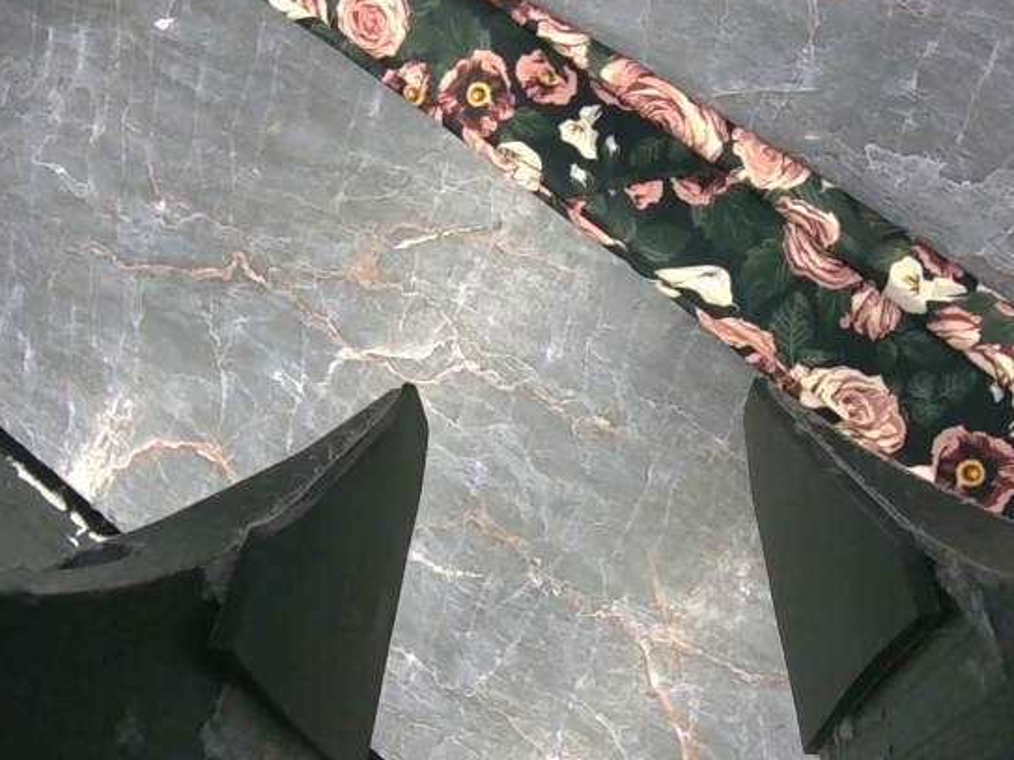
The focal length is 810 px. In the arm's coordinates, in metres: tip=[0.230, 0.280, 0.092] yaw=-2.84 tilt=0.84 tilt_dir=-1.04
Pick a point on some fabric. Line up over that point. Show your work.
Fabric: pixel (929, 366)
Going straight down, the gripper lands at: (657, 351)
Gap right in the picture ≈ 0.072 m
Gap up in the picture ≈ -0.001 m
Picture right, in the arm's axes = (cos(yaw), sin(yaw)) = (cos(-2.84), sin(-2.84)) = (-0.955, -0.297)
Picture up, in the arm's axes = (-sin(yaw), cos(yaw)) = (0.297, -0.955)
Move = gap right × picture right + gap up × picture up = 0.072 × (-0.955, -0.297) + (-0.001) × (0.297, -0.955) = (-0.069, -0.020) m
Goal = tip + move = (0.230, 0.280) + (-0.069, -0.020) = (0.161, 0.260) m
Distance to move = √((-0.069)² + (-0.020)²) = 0.072 m
Already lined up (within 0.02 m)? 0.072 ≥ 0.02, so no
